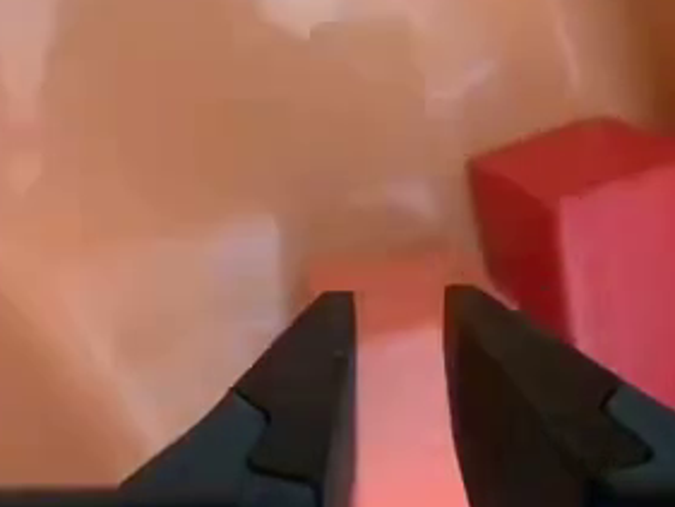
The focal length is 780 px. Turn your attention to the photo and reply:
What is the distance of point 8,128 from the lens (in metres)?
0.126

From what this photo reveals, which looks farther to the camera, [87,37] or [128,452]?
[128,452]

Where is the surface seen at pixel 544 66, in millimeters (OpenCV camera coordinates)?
(38, -35, 145)

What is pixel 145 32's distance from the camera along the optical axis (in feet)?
0.413

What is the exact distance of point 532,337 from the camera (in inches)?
3.60

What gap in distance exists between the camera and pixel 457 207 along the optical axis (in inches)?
5.94

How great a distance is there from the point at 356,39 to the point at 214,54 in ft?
0.082

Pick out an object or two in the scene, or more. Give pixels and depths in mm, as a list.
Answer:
- red rectangular block (611, 255): 133 mm

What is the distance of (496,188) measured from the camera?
14.1cm

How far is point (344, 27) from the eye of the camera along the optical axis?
0.439ft

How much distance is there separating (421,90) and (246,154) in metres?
0.034

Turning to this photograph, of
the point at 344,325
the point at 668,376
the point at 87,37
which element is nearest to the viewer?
the point at 344,325

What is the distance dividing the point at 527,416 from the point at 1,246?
97mm

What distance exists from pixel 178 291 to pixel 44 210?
0.092ft

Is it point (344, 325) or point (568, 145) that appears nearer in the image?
point (344, 325)

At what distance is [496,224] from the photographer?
0.145 meters

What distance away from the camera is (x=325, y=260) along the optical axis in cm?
14.8

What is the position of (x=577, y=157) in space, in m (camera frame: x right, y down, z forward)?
(0.042, -0.017, 0.139)
